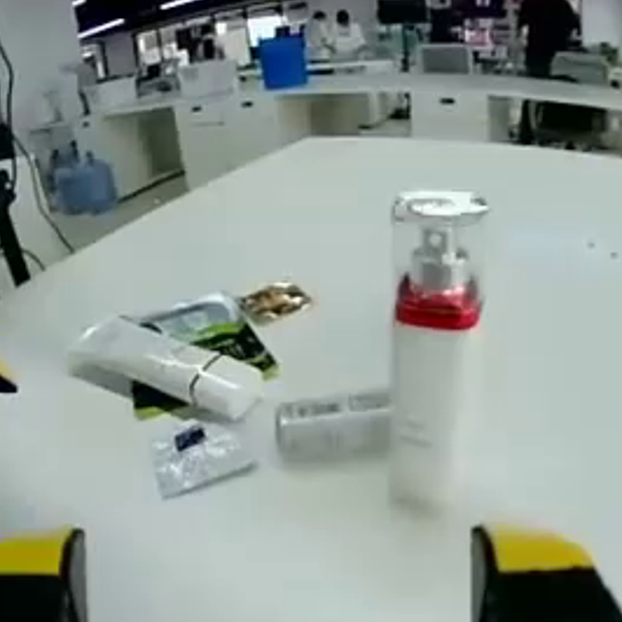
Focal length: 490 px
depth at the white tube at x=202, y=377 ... 0.343 m
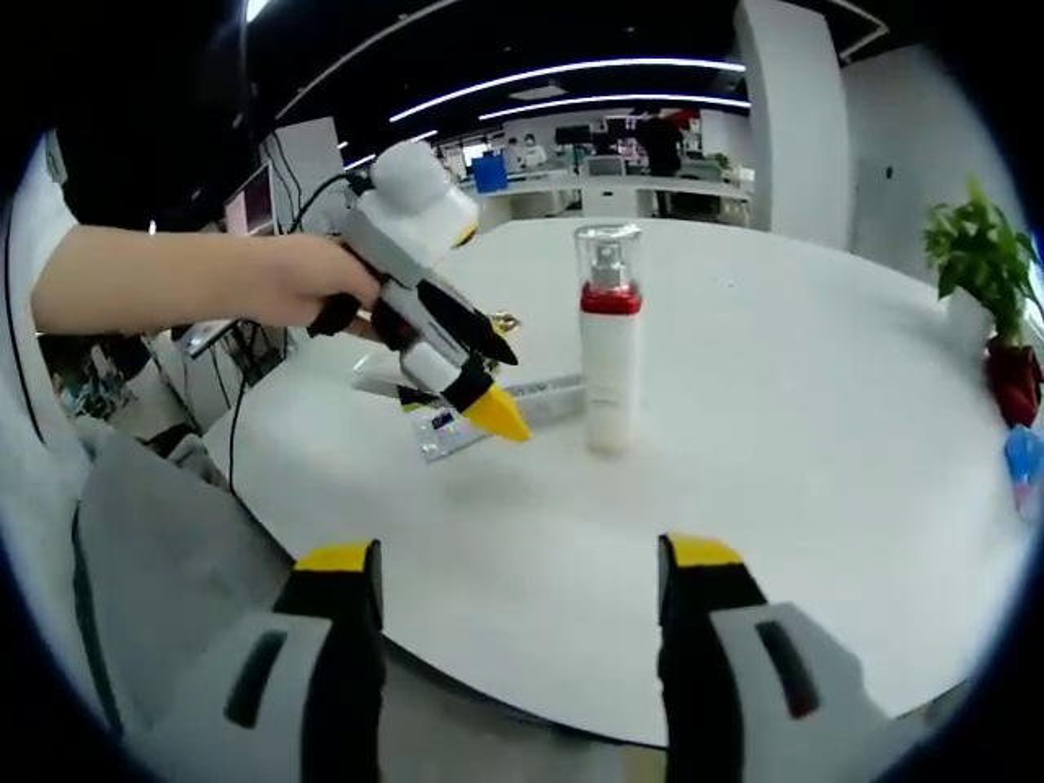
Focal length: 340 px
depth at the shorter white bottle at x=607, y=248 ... 0.179 m
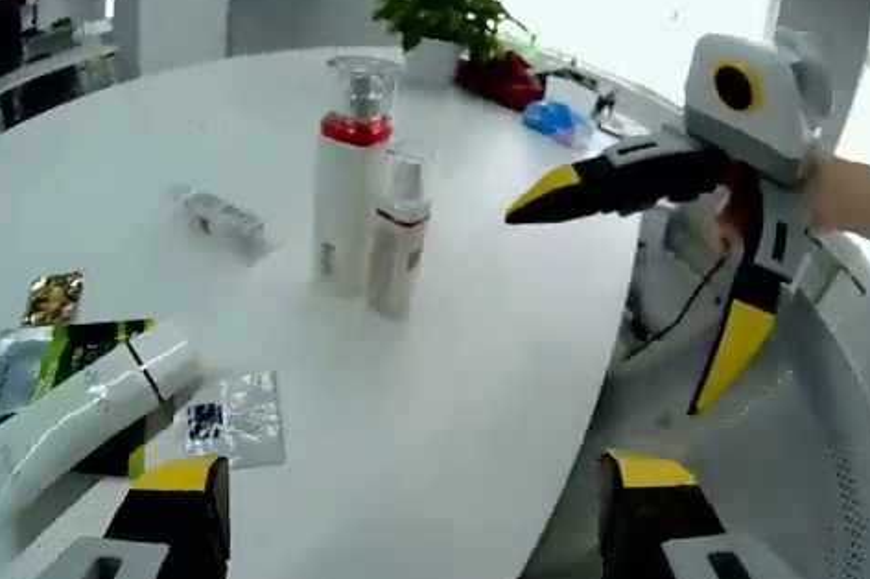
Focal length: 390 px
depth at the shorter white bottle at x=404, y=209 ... 0.226 m
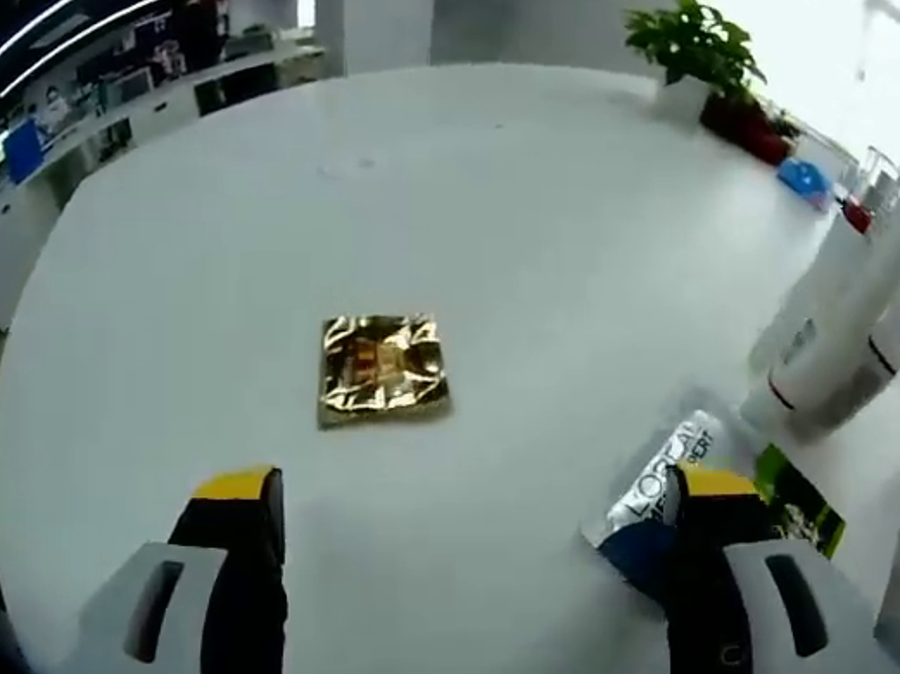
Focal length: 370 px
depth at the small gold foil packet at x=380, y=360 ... 0.177 m
